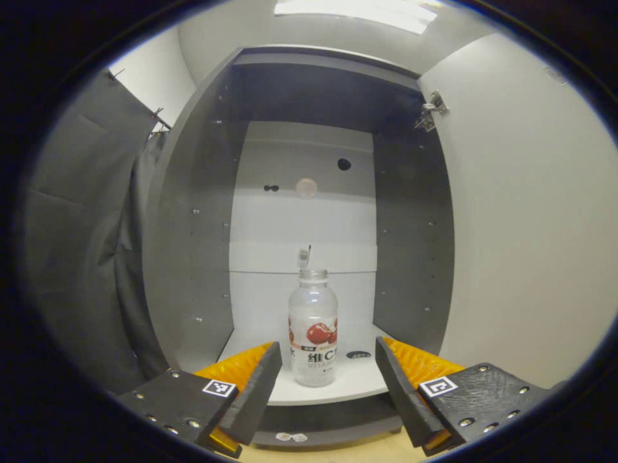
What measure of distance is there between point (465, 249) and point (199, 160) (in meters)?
0.40

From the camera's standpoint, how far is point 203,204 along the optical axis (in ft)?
0.95

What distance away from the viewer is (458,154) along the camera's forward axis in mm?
230

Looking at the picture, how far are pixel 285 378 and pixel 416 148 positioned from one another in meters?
0.55

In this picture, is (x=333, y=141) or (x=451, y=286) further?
(x=333, y=141)

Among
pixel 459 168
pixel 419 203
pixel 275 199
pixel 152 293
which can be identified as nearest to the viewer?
pixel 152 293

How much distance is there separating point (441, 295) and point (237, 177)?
553mm

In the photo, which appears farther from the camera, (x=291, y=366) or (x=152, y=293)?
(x=291, y=366)

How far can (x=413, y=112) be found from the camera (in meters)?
0.34

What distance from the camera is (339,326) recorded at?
0.51 meters

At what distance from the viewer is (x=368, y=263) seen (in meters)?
0.54

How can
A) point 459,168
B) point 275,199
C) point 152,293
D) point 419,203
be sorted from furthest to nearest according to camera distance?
point 275,199 > point 419,203 > point 459,168 > point 152,293

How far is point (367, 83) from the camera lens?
0.30 meters

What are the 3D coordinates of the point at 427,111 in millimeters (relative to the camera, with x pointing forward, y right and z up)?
(276, 216, 259)

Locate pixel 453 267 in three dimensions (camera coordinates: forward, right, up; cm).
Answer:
(25.1, 21.7, -6.1)

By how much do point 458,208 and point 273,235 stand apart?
1.365 feet

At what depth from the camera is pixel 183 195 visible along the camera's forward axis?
217 millimetres

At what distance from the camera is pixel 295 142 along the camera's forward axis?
0.55 metres

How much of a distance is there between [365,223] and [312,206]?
15.5 centimetres

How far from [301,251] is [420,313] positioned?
32.8 centimetres

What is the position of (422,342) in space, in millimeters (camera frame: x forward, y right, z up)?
(288, 207, -236)

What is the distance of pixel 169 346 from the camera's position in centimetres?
14.9
